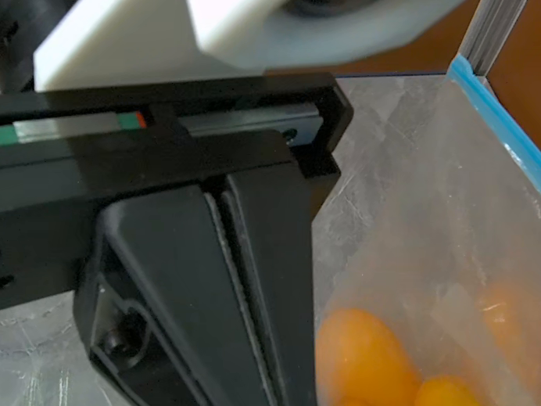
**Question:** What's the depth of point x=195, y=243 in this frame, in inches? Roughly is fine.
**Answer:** 4

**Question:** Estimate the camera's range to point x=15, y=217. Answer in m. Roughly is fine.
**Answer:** 0.10

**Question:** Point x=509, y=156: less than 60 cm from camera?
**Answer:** yes

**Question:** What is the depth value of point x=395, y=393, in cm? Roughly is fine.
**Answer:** 40

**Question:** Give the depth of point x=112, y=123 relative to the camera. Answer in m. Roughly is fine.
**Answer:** 0.11

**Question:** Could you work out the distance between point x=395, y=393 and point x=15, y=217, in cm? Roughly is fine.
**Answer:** 36

